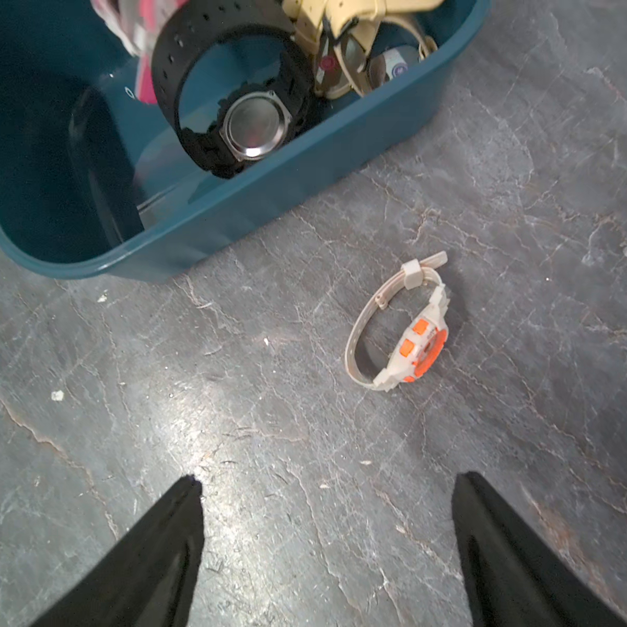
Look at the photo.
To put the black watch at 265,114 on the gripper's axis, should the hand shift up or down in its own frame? Up
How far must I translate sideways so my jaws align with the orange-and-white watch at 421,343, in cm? Right 4.1cm
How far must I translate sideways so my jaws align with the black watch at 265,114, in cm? Left 3.6cm
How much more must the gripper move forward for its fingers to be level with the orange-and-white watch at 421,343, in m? 0.069m
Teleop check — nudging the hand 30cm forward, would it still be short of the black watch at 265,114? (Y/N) N
